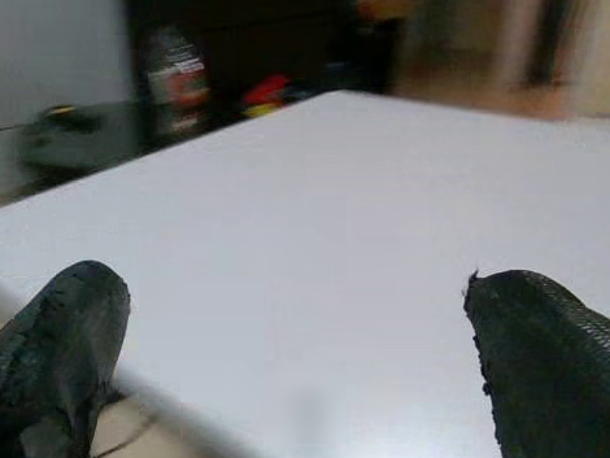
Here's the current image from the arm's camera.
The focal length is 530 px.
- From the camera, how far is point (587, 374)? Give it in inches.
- about 2.8 in
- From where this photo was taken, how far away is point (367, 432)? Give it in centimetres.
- about 25.3 cm
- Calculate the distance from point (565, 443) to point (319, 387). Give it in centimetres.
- about 21.4 cm
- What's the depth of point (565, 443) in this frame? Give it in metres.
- about 0.074 m
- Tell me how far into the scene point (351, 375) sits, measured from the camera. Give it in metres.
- about 0.287 m
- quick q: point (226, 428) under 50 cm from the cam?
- yes
